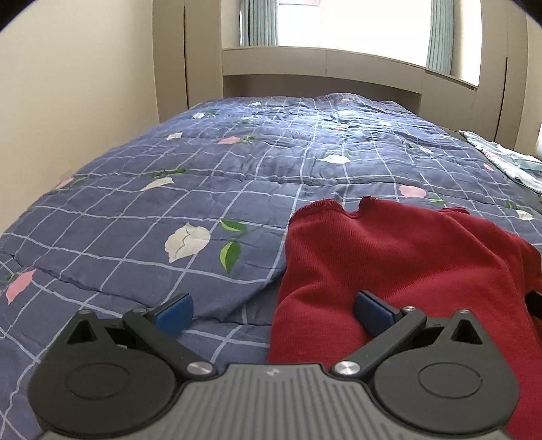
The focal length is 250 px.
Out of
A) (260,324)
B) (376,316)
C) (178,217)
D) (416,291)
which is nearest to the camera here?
(376,316)

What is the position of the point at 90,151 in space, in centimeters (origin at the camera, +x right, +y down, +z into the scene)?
(-104.2, -47.8, 109.3)

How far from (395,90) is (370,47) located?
2.029 feet

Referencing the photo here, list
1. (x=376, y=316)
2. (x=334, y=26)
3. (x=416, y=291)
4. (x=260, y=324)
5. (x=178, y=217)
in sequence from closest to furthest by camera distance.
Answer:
(x=376, y=316)
(x=416, y=291)
(x=260, y=324)
(x=178, y=217)
(x=334, y=26)

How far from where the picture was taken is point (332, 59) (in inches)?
51.55

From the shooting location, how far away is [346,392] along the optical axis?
0.050 m

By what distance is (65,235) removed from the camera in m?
0.236

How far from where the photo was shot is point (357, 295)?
0.136 metres

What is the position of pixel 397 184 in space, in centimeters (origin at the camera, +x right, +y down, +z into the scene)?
(17.5, -7.2, 32.1)

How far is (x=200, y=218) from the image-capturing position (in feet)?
0.849

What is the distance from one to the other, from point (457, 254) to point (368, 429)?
0.160 m

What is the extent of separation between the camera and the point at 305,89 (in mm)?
1605

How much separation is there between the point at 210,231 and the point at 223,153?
0.772 ft

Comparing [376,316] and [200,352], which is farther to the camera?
[200,352]

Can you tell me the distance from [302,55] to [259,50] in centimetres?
28.8

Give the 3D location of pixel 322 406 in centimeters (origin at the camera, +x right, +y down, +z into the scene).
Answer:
(1.1, 3.9, 4.7)

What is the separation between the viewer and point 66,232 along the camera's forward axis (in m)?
0.240

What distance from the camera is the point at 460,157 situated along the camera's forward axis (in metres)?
0.473

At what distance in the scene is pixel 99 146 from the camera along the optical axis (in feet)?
3.804

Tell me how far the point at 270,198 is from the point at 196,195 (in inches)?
3.67

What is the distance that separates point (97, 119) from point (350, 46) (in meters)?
2.020

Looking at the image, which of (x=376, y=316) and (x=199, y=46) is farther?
(x=199, y=46)

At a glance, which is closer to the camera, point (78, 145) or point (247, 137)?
point (247, 137)
